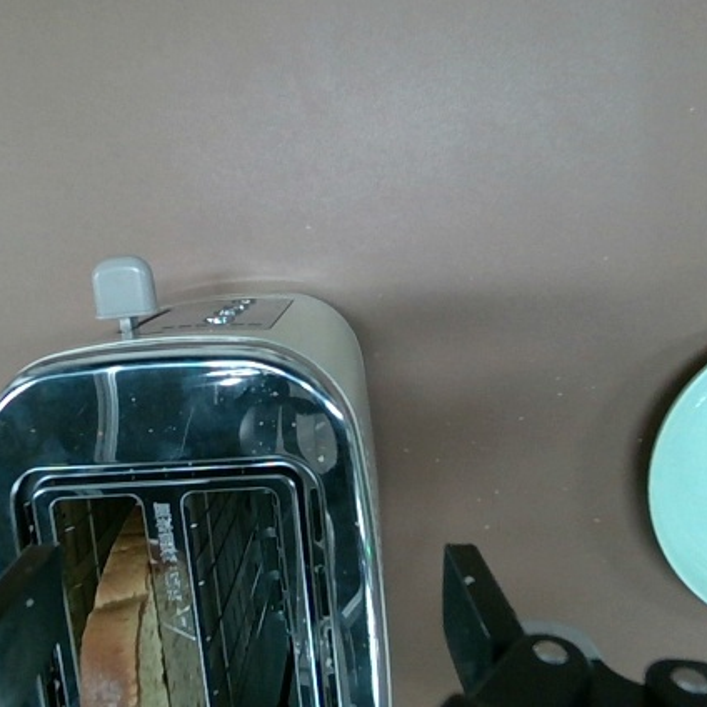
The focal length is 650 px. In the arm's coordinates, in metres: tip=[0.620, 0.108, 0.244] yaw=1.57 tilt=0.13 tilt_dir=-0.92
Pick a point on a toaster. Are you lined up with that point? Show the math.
Toaster: at (214, 424)
Spot straight below the gripper: (287, 453)
Gap right in the image ≈ -0.026 m
Gap up in the image ≈ 0.011 m
Image right, in the arm's axes = (cos(yaw), sin(yaw)) = (cos(1.57), sin(1.57)) = (0.001, 1.000)
Image up, in the arm's axes = (-sin(yaw), cos(yaw)) = (-1.000, 0.001)
Move = gap right × image right + gap up × image up = -0.026 × (0.001, 1.000) + 0.011 × (-1.000, 0.001) = (-0.011, -0.026) m
Goal = tip + move = (0.620, 0.108) + (-0.011, -0.026) = (0.609, 0.082) m
Distance to move = √((-0.011)² + (-0.026)²) = 0.028 m
Lined up (within 0.02 m)? 0.028 ≥ 0.02, so no
